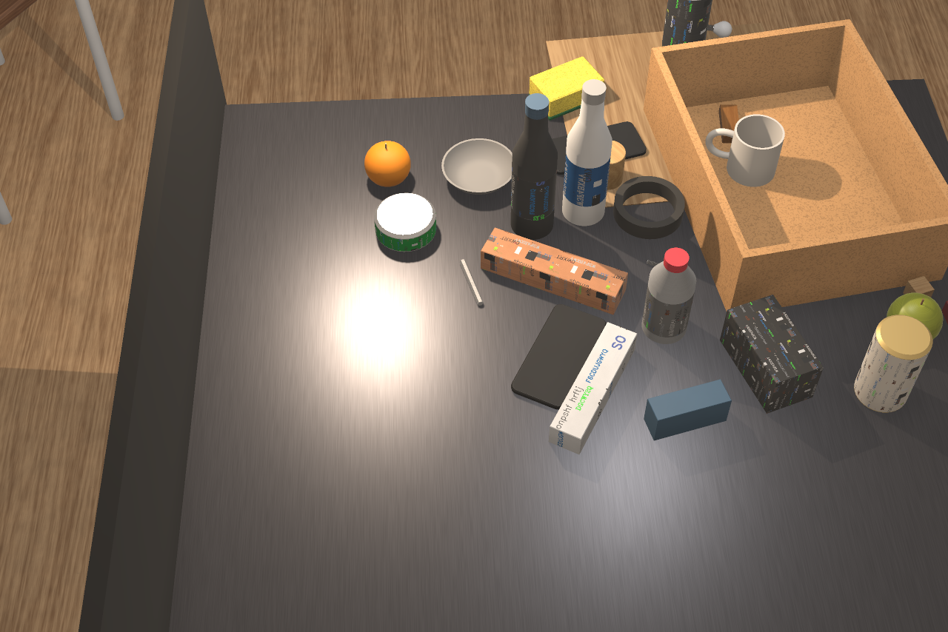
Input: Say the depth of the can at (405, 222). Measure in m. Reply in plain English.
Output: Approximately 1.74 metres.
Input: The bottle at (534, 173) — how wide is it in reality, in m? Reply in plain English.
Output: I'd say 0.06 metres.
Input: Longest visible extent of the box at (770, 354), in m? Reply in plain English.
Output: 0.14 metres or so.
Input: How broad is the box at (770, 354), in m? Reply in plain English.
Output: 0.09 metres wide.
Input: Find the true width of the can at (405, 222). Measure in m. Reply in plain English.
Output: Roughly 0.08 metres.
Input: Estimate, in the real 3D scene, the distance from the bottle at (534, 173) to the box at (770, 354). Measure in m. Reply in plain English.
Output: Around 0.38 metres, point to point.
